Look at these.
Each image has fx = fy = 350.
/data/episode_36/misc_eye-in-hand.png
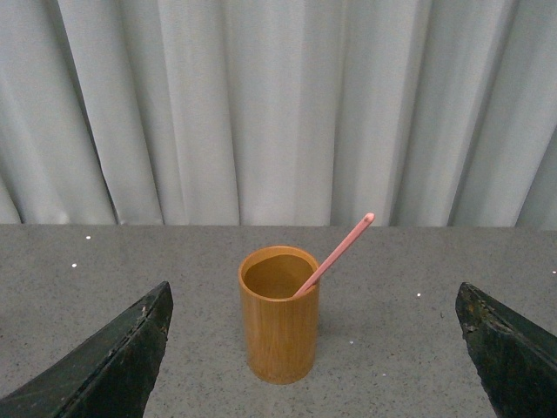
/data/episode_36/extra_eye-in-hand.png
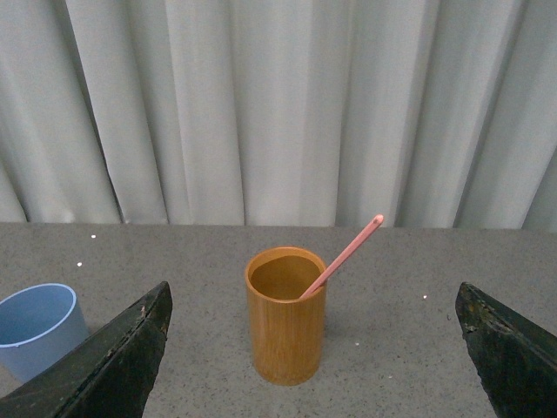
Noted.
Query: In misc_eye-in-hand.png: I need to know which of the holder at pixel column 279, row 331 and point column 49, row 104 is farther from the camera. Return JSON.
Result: {"value": "point column 49, row 104"}
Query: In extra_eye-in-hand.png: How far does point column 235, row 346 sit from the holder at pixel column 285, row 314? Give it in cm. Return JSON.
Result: {"value_cm": 13.5}
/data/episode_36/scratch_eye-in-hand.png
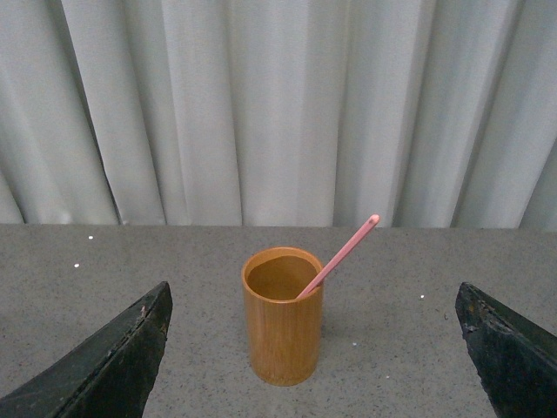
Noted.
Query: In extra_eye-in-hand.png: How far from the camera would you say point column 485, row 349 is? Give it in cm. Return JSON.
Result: {"value_cm": 8.7}
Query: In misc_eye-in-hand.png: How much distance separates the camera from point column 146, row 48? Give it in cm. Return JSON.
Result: {"value_cm": 50.6}
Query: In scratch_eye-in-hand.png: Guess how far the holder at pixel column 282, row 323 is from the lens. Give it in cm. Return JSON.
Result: {"value_cm": 32.5}
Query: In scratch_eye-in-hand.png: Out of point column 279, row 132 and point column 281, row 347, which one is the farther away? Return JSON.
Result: {"value": "point column 279, row 132"}
